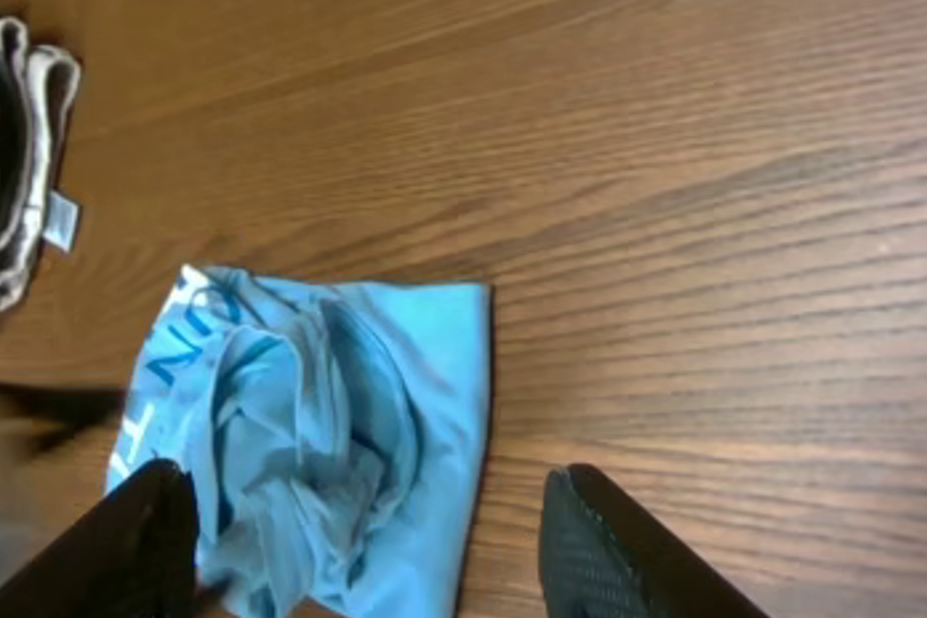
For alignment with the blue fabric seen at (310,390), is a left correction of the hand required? Yep
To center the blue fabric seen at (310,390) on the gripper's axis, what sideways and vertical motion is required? To center the blue fabric seen at (310,390) on the tool axis, the gripper moves 2.8 centimetres to the left and 19.0 centimetres down.
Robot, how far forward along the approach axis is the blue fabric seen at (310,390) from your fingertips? To be level with the blue fabric seen at (310,390), the gripper must still advance 26.8 centimetres.
